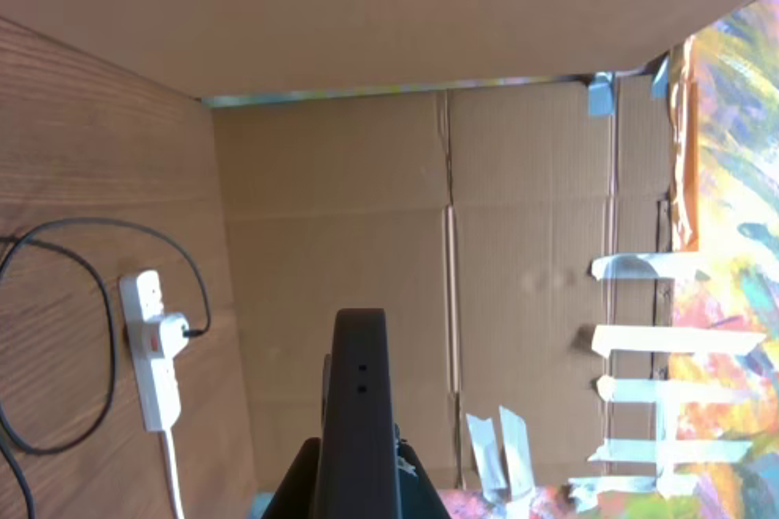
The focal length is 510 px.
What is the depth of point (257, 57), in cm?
65.4
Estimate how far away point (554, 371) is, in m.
1.01
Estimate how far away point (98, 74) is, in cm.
59.8
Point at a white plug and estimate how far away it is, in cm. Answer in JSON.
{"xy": [156, 338], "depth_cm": 61.3}
